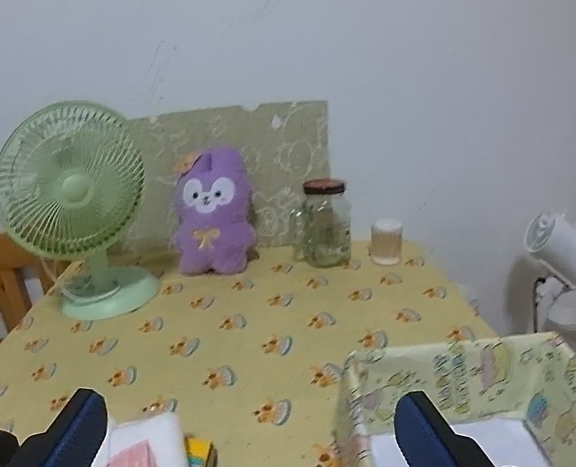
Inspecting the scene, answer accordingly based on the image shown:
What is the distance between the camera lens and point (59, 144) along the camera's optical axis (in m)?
0.42

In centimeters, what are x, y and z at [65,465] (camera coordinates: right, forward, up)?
(-5.1, 6.9, -5.2)

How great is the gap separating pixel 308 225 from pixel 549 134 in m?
0.60

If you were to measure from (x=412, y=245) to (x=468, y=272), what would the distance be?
18.3cm

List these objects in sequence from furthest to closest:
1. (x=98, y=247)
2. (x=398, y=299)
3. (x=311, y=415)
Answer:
1. (x=398, y=299)
2. (x=98, y=247)
3. (x=311, y=415)

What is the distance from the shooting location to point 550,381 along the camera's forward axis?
10.38 inches

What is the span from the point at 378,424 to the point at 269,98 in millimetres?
574

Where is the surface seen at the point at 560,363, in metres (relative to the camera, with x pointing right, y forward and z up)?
(0.228, 0.256, -0.096)

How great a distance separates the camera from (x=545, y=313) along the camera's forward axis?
2.223 ft

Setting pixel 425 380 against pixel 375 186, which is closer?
pixel 425 380

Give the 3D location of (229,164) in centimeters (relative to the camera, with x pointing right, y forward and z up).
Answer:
(-10.0, 67.8, 12.2)

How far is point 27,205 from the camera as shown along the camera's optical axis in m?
0.42

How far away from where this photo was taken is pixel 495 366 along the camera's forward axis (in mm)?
278

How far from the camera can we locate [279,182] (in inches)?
29.09

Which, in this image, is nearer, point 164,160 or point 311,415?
point 311,415

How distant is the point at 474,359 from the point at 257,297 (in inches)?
14.02

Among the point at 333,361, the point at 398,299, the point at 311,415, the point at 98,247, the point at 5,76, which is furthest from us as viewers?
the point at 5,76

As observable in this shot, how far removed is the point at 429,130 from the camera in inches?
28.29

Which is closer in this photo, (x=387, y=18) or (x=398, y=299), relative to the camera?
(x=398, y=299)

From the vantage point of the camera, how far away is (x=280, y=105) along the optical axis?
695mm

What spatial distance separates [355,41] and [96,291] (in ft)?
2.05

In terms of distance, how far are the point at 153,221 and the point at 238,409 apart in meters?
0.49

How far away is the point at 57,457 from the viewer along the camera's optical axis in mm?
66
